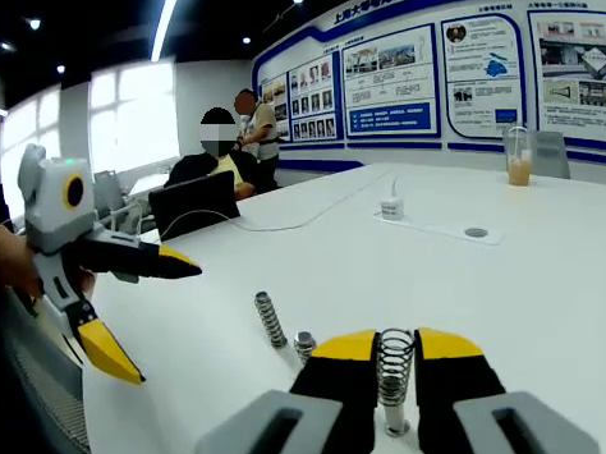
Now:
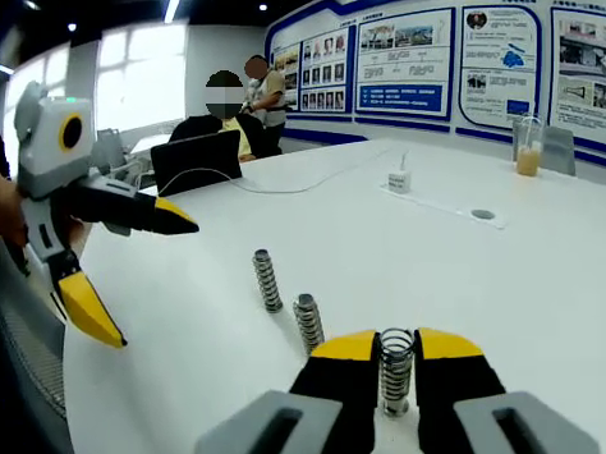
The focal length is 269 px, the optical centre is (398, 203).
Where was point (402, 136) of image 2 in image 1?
[395, 157]
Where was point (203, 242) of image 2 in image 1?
[207, 284]
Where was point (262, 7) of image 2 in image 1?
[246, 39]
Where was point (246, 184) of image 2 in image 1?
[244, 223]
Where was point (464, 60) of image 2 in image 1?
[448, 75]
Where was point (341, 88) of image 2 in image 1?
[331, 115]
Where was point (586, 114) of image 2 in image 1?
[574, 113]
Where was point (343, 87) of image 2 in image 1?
[332, 114]
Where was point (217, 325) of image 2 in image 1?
[228, 363]
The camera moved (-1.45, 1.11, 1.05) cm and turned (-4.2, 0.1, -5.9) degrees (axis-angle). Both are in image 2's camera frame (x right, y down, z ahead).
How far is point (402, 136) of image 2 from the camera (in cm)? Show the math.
In image 1: (395, 157)
Lens distortion: small
Corrected for the turn = (395, 157) rotated by (4.2, -0.1, 5.9) degrees = (400, 136)
Disparity in x = 400 − 402 = -2 px, too small to triangulate
Estimated depth ≈ 262.4 cm
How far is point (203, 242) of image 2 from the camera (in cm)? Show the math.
In image 1: (207, 284)
Lens distortion: too large to triangulate
Estimated depth ≈ 29.3 cm
